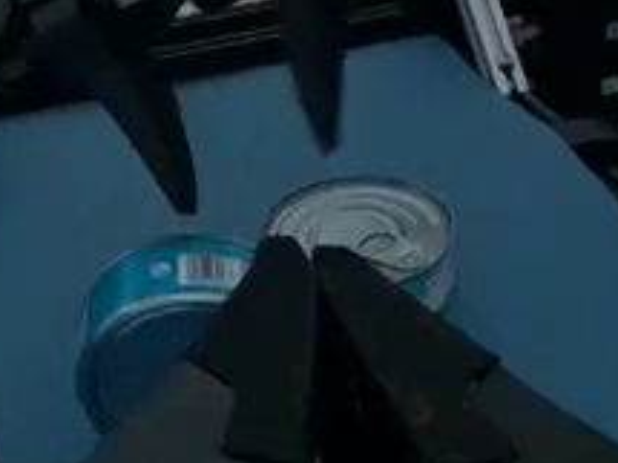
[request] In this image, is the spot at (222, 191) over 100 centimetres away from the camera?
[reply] no
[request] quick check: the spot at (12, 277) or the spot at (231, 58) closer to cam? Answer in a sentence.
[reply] That's the spot at (12, 277).
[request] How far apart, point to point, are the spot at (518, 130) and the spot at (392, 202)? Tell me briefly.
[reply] Estimated: 14.1 centimetres.
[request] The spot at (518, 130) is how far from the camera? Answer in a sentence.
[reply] I'd say 54.1 centimetres.
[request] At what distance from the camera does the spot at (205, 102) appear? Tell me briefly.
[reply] About 60.1 centimetres.
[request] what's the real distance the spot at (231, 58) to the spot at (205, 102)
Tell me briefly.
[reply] Just about 5.2 centimetres.
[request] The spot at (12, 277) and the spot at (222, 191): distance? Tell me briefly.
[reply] Close to 12.2 centimetres.
